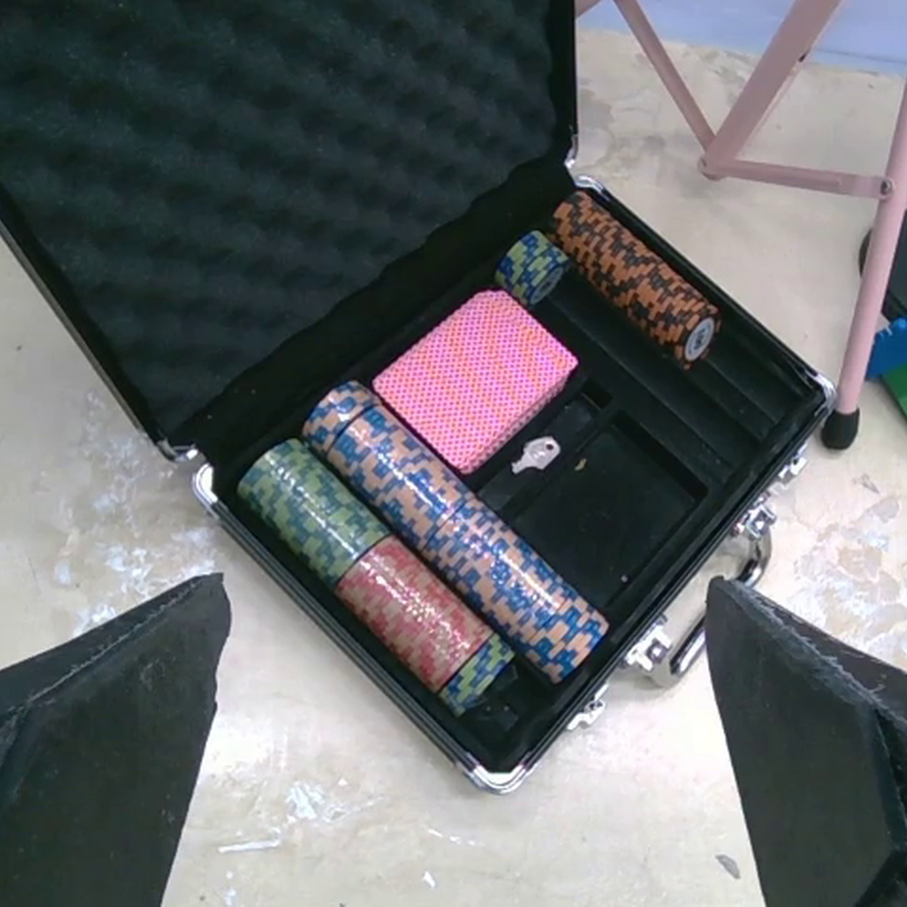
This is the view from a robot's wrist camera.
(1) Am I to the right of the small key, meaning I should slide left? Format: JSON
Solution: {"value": false}
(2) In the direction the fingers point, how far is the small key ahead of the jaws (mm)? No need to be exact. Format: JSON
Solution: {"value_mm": 221}
